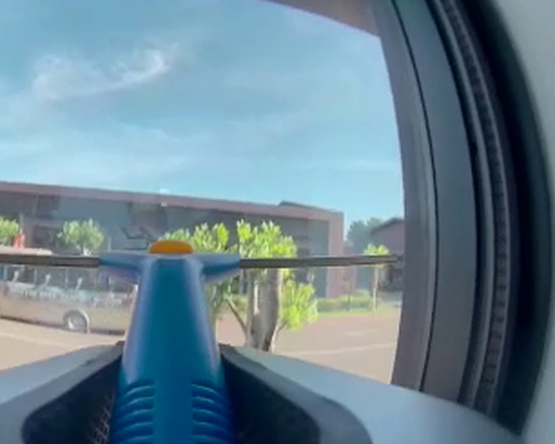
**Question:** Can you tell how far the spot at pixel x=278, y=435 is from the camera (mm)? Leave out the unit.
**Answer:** 73

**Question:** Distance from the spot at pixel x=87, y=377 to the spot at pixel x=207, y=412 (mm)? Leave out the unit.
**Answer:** 39

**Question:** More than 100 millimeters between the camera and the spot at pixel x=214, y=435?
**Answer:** no

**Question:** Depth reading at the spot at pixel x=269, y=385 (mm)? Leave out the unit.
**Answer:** 78

